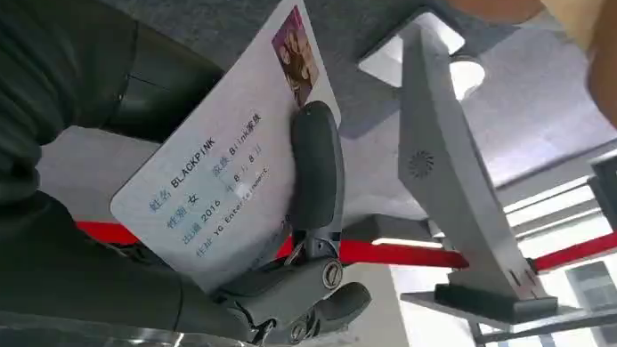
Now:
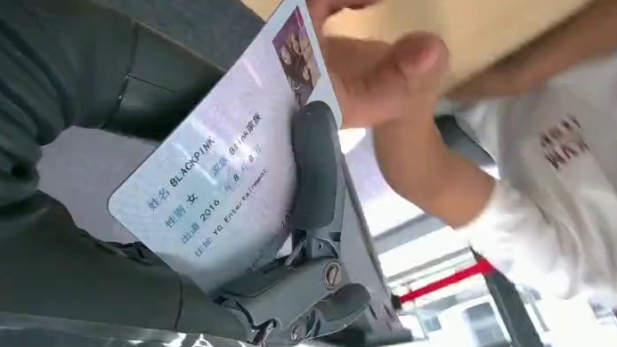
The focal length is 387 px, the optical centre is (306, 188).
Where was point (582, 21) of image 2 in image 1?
out of view
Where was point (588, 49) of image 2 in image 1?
out of view
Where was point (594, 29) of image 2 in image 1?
out of view
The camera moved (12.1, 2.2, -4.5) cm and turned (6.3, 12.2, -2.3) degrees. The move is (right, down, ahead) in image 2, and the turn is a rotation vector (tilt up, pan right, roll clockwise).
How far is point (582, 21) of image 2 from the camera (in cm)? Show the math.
In image 1: out of view, so can't triangulate
Depth: about 48.7 cm
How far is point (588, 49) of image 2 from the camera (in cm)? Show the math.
In image 1: out of view, so can't triangulate
Depth: about 50.2 cm
